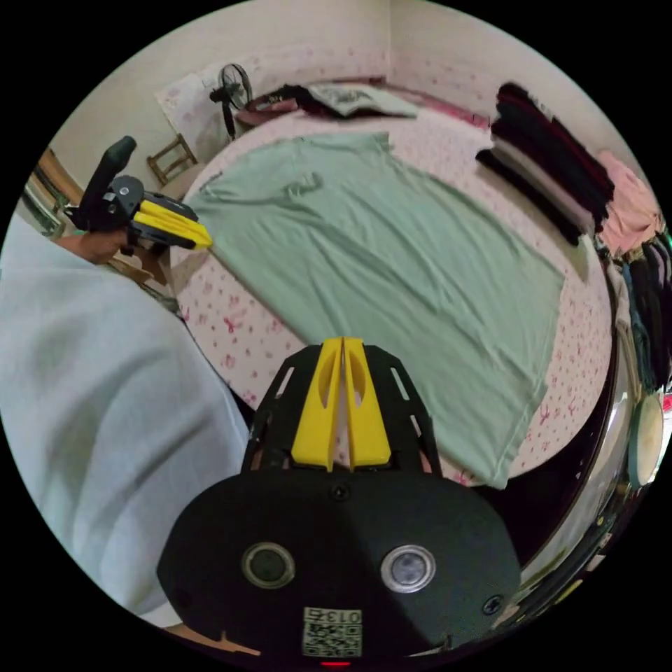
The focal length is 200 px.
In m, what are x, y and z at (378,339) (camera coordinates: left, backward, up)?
(-0.047, -0.221, 0.000)

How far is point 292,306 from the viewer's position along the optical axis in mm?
238

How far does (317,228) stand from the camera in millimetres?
266

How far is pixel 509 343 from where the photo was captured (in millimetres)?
208

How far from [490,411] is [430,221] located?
0.29 meters

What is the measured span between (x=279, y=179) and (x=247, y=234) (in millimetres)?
156

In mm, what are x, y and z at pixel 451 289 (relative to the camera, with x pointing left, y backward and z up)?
(-153, -231, 66)

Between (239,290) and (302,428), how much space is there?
24.5 centimetres

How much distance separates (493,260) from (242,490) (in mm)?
381

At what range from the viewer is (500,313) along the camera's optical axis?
0.718 ft

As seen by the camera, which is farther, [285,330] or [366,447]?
[285,330]

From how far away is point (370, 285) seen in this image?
0.780ft

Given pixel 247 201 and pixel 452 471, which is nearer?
pixel 452 471

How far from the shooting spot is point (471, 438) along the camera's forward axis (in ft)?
0.60

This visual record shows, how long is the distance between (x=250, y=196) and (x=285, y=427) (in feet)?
1.37

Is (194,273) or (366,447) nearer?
(366,447)

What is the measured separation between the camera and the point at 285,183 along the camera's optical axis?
303 mm

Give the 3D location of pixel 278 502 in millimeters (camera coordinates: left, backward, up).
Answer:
(16, -41, -44)

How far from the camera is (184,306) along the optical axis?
25.7 cm

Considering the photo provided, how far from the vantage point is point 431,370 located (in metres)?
0.21

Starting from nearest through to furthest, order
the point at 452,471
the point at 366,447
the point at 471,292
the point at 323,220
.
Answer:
the point at 366,447
the point at 452,471
the point at 471,292
the point at 323,220

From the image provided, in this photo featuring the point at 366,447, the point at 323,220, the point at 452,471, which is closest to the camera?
the point at 366,447

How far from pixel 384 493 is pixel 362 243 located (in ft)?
0.91
